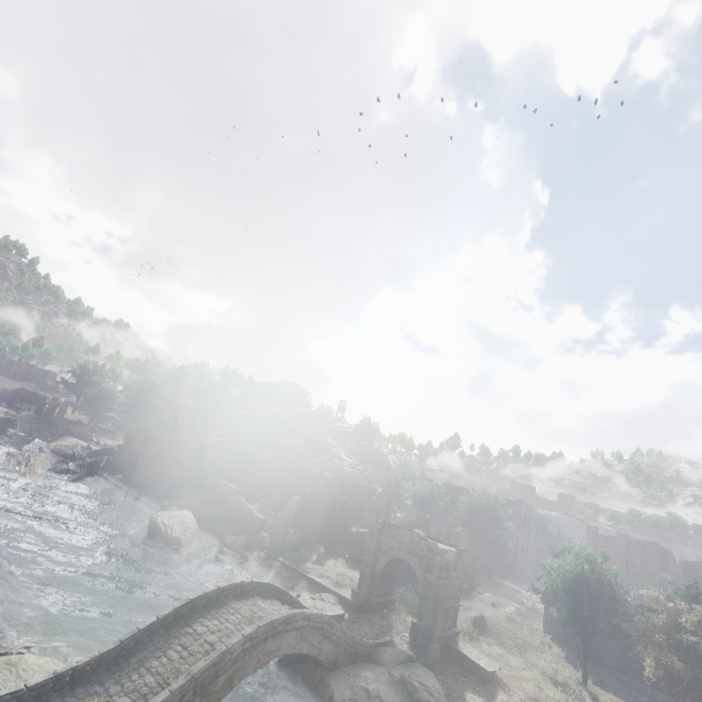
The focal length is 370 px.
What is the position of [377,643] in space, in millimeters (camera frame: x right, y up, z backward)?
(1584, -17733, -21998)

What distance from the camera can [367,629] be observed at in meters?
25.4

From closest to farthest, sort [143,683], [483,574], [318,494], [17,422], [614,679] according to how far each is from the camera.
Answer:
1. [143,683]
2. [614,679]
3. [318,494]
4. [483,574]
5. [17,422]

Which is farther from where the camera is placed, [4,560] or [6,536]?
[6,536]

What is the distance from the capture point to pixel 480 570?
183ft

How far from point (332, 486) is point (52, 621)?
1076 inches

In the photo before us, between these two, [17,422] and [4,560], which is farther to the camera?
[17,422]

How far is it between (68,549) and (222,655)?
2343cm

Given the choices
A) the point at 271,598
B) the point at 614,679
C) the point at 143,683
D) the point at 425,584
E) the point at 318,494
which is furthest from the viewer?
the point at 318,494

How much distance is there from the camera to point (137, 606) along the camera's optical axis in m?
24.1

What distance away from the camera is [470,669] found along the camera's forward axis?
76.5 ft

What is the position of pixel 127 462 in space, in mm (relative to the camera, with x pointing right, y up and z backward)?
(-30994, -15676, -50587)

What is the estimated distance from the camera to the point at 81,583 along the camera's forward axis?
80.1ft

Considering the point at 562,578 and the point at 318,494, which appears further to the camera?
the point at 318,494

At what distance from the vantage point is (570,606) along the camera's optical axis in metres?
26.7

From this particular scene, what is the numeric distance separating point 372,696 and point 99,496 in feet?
127

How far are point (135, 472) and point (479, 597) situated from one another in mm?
45586

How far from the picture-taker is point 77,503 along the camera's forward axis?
3965 centimetres

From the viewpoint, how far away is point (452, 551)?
27.2m

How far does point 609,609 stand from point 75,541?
43317 millimetres

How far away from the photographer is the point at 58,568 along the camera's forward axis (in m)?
25.1

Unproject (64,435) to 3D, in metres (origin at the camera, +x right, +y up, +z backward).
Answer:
(-47.23, -14.29, -60.11)

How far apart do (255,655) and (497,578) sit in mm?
59156
